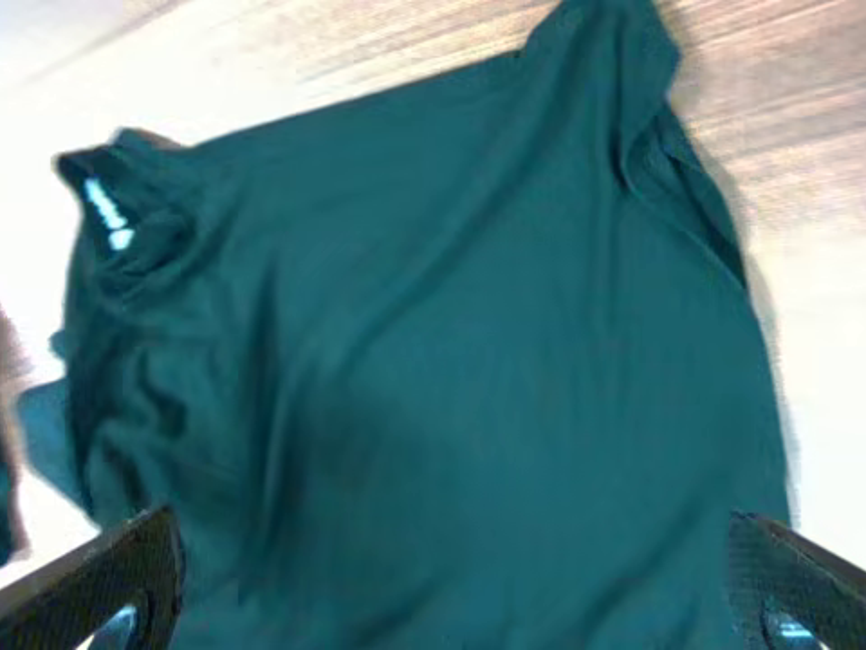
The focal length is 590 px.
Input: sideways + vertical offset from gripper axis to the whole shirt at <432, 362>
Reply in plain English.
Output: The alignment correction needed for the whole shirt at <432, 362> in the gripper's own frame is 0.9 inches left and 4.7 inches down.
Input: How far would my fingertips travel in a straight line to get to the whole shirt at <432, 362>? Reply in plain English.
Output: The whole shirt at <432, 362> is located 12.2 inches from the end effector's fingertips.
